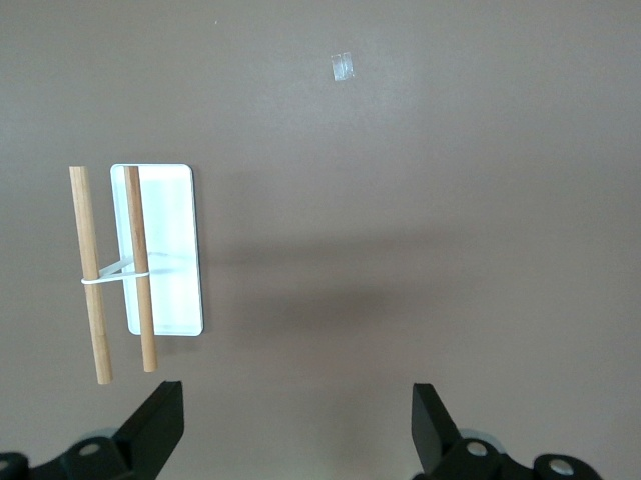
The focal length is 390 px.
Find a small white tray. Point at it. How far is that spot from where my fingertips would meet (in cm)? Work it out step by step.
Where the fingertips would meet: pixel (299, 390), depth ≈ 16.4 cm
Small white tray: pixel (165, 184), depth ≈ 50.7 cm
Ahead = object depth - fingertip depth = 50.7 - 16.4 = 34.3 cm
Right of the fingertips ≈ -19.7 cm
Down from the fingertips ≈ -14.1 cm
Total distance = sqrt(ahead^2 + right^2 + down^2) = sqrt(34.3^2 + (-19.7)^2 + (-14.1)^2) = 42.0 cm
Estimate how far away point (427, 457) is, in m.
0.13
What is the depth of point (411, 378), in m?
0.56
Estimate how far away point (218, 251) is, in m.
0.53
